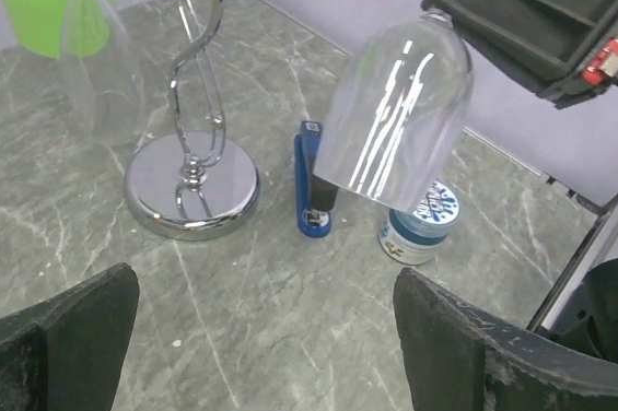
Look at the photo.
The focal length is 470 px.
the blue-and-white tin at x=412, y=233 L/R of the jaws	right
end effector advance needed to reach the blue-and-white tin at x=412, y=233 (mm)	202
